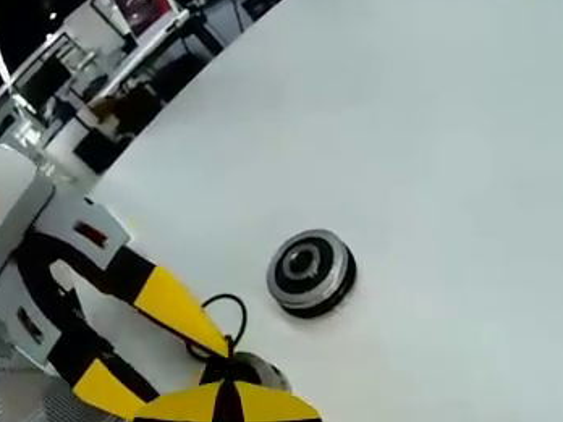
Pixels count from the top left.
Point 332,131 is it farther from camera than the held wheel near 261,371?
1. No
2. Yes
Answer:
2
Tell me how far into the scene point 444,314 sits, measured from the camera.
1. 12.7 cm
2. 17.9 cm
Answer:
1
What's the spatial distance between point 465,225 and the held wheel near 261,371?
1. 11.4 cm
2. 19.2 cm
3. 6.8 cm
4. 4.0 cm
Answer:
1
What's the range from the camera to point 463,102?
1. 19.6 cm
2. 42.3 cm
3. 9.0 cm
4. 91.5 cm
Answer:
1
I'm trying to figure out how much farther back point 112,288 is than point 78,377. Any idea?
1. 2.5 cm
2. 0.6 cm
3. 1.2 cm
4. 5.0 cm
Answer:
1
